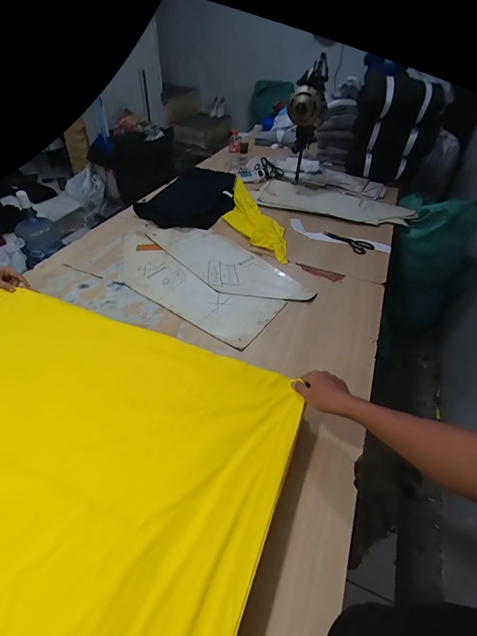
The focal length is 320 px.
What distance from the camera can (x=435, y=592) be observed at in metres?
1.109

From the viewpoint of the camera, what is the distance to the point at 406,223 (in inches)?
58.02

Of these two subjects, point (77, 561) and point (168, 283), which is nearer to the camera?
point (77, 561)

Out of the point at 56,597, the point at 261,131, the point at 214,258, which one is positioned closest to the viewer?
the point at 56,597

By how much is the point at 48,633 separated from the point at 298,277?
1014mm

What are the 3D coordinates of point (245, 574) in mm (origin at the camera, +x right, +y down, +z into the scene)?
(12, 403, 504)

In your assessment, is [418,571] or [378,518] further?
[378,518]

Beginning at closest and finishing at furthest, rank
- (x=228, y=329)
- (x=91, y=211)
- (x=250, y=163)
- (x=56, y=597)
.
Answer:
(x=56, y=597)
(x=228, y=329)
(x=250, y=163)
(x=91, y=211)

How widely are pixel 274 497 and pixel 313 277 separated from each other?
0.760 metres

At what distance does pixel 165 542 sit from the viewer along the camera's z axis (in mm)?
516

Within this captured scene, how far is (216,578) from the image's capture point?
1.625ft

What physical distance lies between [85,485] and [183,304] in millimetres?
601

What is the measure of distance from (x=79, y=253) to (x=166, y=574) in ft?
3.490

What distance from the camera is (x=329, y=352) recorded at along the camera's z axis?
37.09 inches

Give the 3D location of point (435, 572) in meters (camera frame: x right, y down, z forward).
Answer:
(0.702, 0.908, 1.147)

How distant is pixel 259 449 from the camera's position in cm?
63.6

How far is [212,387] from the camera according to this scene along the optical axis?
706mm

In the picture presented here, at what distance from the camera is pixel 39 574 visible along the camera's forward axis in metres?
0.463

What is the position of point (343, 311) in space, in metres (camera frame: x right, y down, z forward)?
(0.332, -0.019, 1.016)

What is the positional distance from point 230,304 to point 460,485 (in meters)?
0.741

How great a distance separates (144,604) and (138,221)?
127.1 centimetres

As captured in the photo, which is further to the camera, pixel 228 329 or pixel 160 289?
pixel 160 289

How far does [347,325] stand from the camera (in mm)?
980
